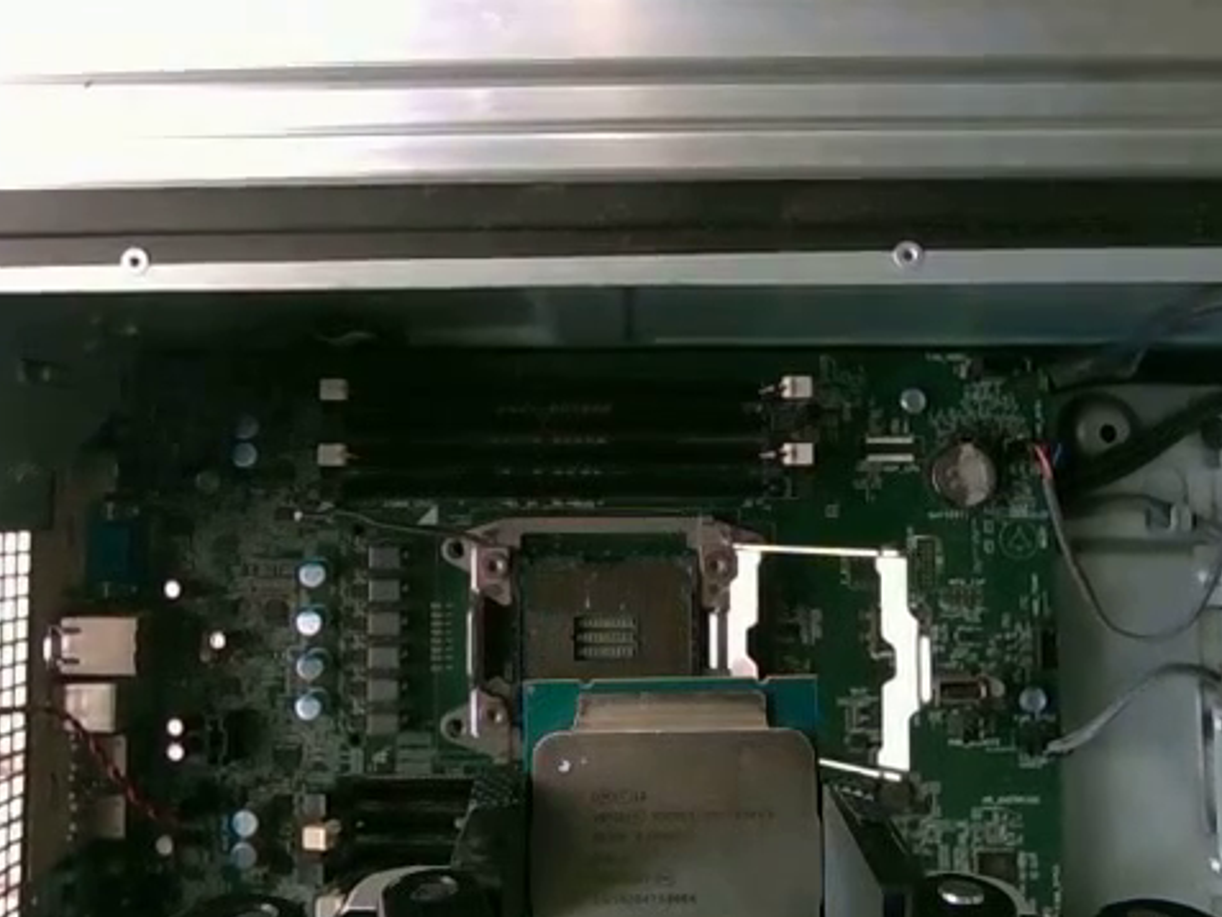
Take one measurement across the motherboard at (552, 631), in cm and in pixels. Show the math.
Physical size ≈ 28.4 cm
Endpoints: (142, 635), (1054, 628)
Size in the image = √((1054 − 142)² + (635 − 628)²) = 912 px
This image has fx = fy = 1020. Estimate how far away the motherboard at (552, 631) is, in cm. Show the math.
Distance = focal length × physical size ÷ size in the image = 1020 × 28.4 ÷ 912 = 31.8 cm
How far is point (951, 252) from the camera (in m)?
0.178
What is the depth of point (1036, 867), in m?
0.314
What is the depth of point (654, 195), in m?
0.180
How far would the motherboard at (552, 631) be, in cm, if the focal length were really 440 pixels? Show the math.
Distance = focal length × physical size ÷ size in the image = 440 × 28.4 ÷ 912 = 13.7 cm
